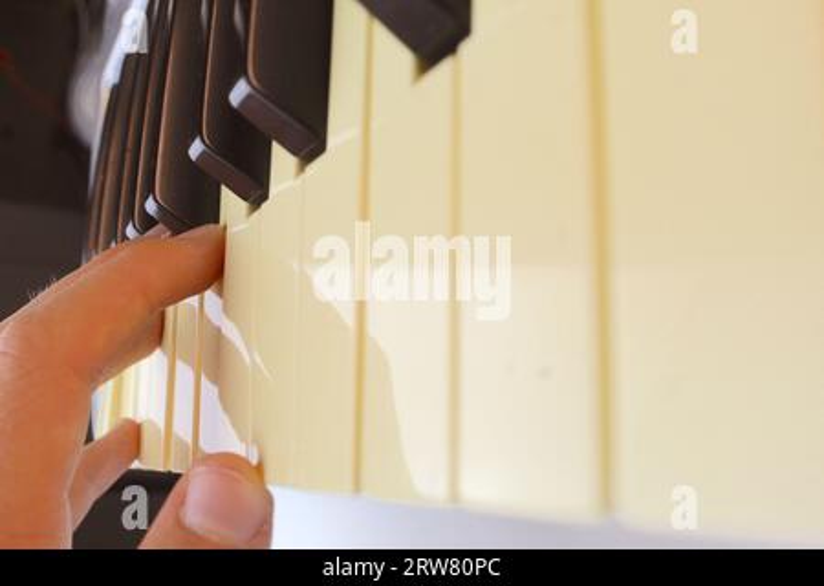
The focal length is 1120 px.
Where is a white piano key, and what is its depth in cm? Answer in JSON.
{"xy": [409, 325], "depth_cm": 17.0}
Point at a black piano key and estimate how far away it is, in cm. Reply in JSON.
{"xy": [116, 154], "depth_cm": 35.8}
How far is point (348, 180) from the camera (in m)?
0.187
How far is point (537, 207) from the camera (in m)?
0.152
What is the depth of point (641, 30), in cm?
14.6
